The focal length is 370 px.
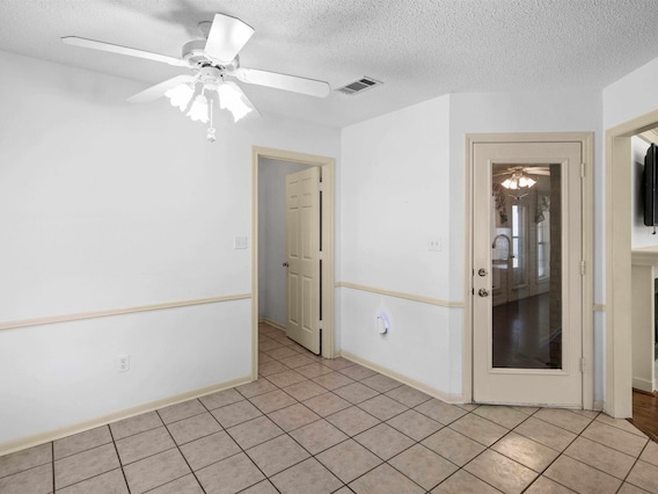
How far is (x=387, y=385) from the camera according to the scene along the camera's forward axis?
3298mm

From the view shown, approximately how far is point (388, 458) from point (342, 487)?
15.1 inches

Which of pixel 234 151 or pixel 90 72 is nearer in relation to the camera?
pixel 90 72

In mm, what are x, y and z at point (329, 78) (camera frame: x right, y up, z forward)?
(4, 1199, 2627)

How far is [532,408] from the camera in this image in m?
2.86

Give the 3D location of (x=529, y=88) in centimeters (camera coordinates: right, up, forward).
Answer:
(152, 119, 280)

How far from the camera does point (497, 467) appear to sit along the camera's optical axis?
215 centimetres

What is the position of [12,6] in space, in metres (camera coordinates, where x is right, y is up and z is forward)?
(-1.57, 1.19, 1.82)

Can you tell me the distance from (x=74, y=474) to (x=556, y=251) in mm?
3536

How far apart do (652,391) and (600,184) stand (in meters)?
1.90

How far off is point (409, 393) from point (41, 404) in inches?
105

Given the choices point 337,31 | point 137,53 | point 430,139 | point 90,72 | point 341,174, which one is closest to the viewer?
point 137,53

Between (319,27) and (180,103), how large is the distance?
0.84 metres

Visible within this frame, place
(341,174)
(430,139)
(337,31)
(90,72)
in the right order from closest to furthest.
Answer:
(337,31) < (90,72) < (430,139) < (341,174)

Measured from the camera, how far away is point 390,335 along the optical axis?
3.48 metres

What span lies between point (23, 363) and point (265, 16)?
256cm

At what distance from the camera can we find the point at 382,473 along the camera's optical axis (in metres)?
2.10

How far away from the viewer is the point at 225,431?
8.28ft

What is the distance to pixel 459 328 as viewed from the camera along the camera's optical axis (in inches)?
117

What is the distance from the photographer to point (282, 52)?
2.25 m

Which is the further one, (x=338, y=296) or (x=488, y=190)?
(x=338, y=296)

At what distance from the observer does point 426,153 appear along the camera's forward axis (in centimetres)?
311
